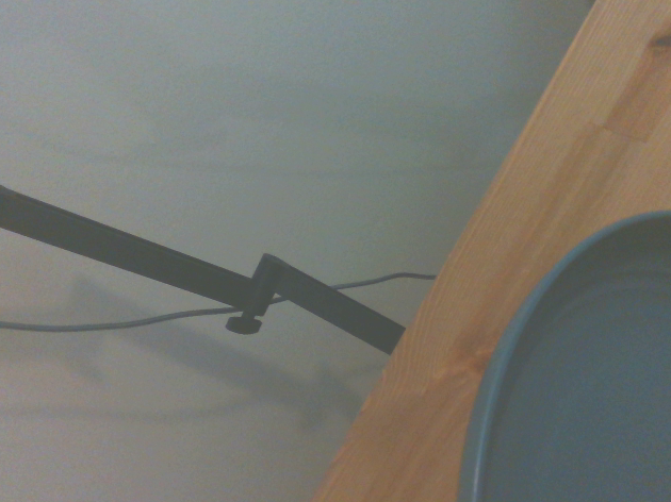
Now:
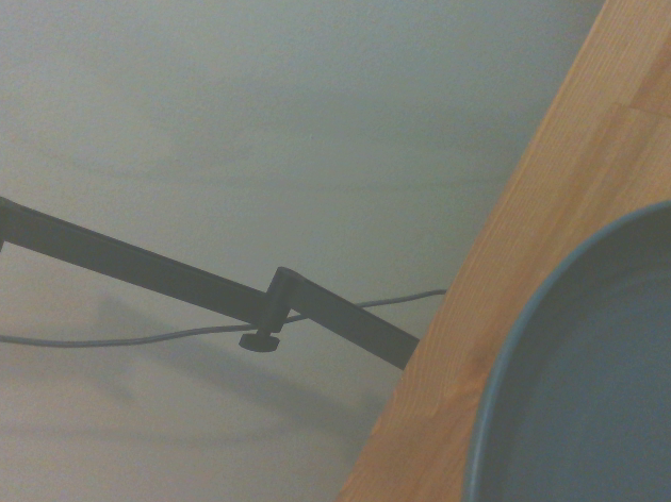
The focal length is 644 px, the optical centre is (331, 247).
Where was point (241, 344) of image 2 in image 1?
[227, 326]
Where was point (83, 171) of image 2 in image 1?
[64, 155]
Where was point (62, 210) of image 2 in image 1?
[41, 193]
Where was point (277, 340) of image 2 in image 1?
[259, 323]
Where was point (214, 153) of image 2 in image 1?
[192, 139]
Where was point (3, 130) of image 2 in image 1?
out of view
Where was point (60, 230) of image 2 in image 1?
[56, 218]
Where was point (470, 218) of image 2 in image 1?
[423, 203]
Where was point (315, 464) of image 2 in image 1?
[271, 433]
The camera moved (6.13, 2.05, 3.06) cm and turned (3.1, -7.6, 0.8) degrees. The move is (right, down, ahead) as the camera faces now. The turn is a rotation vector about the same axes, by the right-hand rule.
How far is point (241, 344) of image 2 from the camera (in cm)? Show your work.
Same point in image 1: (227, 326)
Lens distortion: small
Corrected for the turn = (227, 326) rotated by (-3.1, 7.6, -0.8) degrees = (314, 361)
Shift in x = 314 - 241 = 73 px
Pixels from centre = 314 - 331 = -17 px
Depth = (focal length * move right - pixels from centre * move ahead) / shift = (644 * 6.13 - (-17) * 3.06) / 73 = (3947.72 - (-52.02)) / 73 = 3999.74 / 73 = 54.8 cm
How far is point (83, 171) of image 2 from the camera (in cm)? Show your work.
Same point in image 1: (64, 155)
Lens distortion: small
Corrected for the turn = (64, 155) rotated by (-3.1, 7.6, -0.8) degrees = (160, 197)
Shift in x = 160 - 83 = 77 px
Pixels from centre = 160 - 331 = -171 px
Depth = (focal length * move right - pixels from centre * move ahead) / shift = (644 * 6.13 - (-171) * 3.06) / 77 = (3947.72 - (-523.26)) / 77 = 4470.98 / 77 = 58.1 cm
